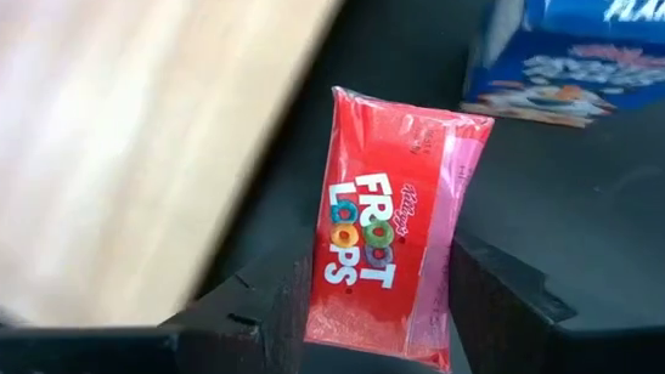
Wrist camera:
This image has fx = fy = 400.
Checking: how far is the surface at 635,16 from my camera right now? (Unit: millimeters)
107 millimeters
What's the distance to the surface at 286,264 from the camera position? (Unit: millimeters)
80 millimeters
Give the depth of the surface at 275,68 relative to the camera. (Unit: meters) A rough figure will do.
0.21 meters
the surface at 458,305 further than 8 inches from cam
no
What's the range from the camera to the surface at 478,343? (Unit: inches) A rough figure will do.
3 inches
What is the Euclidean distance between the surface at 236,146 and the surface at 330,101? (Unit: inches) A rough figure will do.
3 inches
